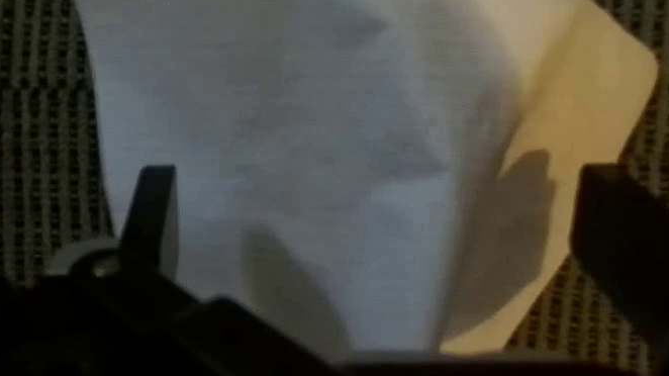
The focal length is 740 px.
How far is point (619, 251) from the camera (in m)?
0.142
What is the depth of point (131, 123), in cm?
18.2
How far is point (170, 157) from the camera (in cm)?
18.0
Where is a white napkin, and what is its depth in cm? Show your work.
Position in the image: (377, 93)
Edge pixels: (104, 164), (627, 136)
Apparent span = sqrt((627 - 104)^2 + (164 - 136)^2) = 524 px
Real span ≈ 12.8 cm
Distance from the camera = focal length * real span / apparent span = 740 * 12.8 / 524 = 18.1 cm
